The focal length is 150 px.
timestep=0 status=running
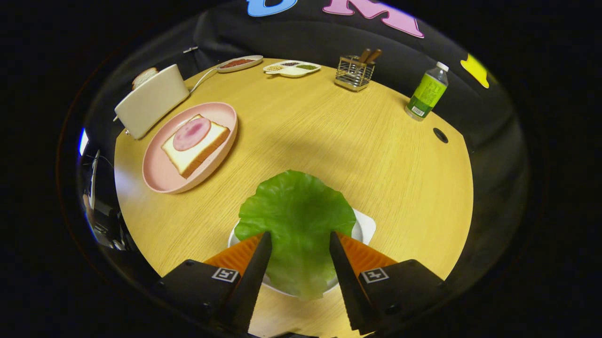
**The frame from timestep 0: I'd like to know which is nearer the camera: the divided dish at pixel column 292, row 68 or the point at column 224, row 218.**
the point at column 224, row 218

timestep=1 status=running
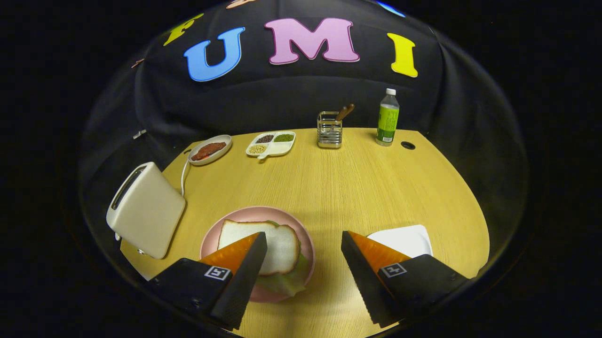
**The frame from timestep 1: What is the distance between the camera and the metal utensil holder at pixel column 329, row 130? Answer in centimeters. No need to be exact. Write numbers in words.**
forty-four centimetres

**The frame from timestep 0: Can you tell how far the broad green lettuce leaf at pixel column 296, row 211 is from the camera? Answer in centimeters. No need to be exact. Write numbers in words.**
fifteen centimetres

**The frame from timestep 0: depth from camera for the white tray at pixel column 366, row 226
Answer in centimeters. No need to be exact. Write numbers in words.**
seventeen centimetres

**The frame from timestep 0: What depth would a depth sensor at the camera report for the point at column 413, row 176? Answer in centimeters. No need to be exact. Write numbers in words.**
twenty-one centimetres

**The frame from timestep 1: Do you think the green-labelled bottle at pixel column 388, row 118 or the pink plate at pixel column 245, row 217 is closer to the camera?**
the pink plate

